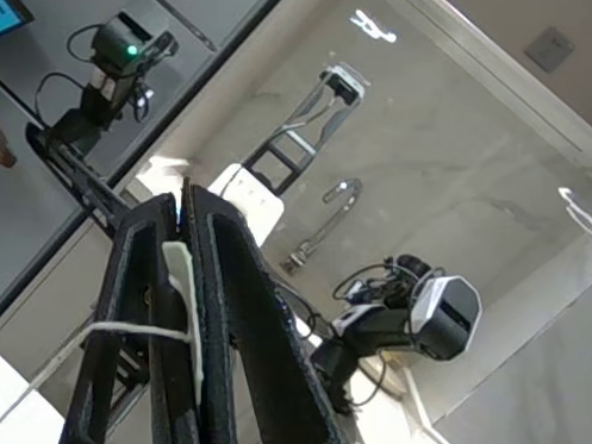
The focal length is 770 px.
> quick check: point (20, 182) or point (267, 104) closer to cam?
point (20, 182)
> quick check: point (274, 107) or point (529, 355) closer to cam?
point (529, 355)
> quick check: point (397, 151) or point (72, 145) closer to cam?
point (72, 145)
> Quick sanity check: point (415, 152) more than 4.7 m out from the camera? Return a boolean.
false
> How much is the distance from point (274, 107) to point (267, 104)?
0.02 m
